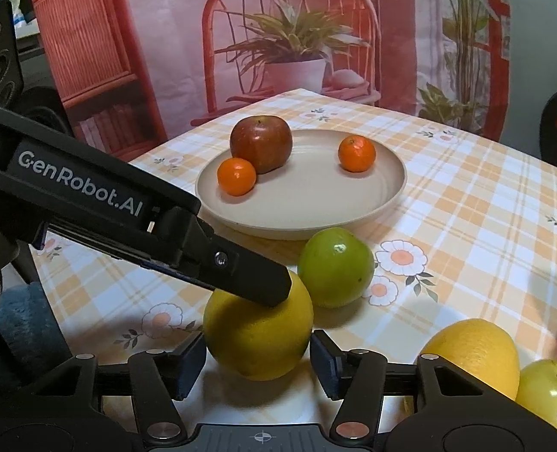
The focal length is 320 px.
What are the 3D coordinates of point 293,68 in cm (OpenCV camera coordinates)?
(3.9, -35.8, 66.6)

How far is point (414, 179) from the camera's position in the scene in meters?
0.315

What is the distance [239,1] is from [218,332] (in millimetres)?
673

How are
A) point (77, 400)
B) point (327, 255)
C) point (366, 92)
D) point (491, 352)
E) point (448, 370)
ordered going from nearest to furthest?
1. point (77, 400)
2. point (448, 370)
3. point (491, 352)
4. point (327, 255)
5. point (366, 92)

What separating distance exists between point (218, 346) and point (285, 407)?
5.2cm

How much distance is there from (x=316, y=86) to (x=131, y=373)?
0.738 metres

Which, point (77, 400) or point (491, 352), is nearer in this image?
point (77, 400)

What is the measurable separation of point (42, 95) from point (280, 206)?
3.252 feet

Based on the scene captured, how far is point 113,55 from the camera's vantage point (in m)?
0.543

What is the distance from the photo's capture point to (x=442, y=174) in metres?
0.320

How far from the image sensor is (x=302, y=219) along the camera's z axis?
27.0 centimetres

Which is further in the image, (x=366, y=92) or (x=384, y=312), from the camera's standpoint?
(x=366, y=92)

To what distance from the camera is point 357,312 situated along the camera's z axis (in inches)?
7.62

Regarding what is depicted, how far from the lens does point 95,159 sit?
66 mm

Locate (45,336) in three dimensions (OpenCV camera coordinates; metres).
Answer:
(-0.195, 0.088, 0.204)

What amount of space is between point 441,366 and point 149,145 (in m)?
0.735

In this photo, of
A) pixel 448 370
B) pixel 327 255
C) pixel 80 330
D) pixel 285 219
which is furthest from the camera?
pixel 285 219

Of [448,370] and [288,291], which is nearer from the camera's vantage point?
[448,370]

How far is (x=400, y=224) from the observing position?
25.9 cm

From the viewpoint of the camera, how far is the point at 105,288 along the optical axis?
235mm

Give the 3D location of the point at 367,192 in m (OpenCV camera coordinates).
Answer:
(0.084, -0.032, 0.293)

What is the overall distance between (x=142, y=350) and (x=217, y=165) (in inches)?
8.35

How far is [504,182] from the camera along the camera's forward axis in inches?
11.90
